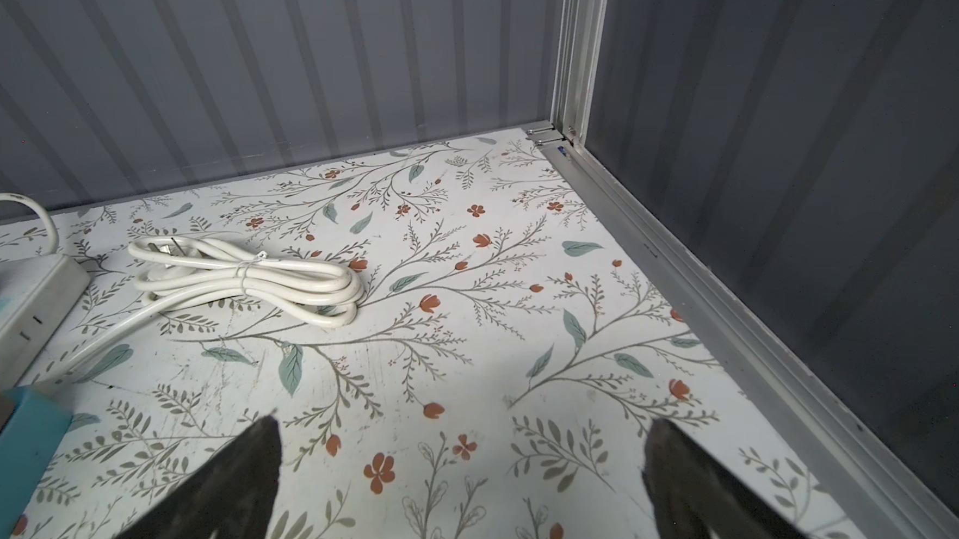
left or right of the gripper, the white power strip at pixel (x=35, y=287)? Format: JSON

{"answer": "left"}

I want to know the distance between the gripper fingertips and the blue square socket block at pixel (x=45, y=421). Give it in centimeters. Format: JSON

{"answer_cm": 26.3}

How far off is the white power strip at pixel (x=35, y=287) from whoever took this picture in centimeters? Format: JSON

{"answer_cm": 26.2}

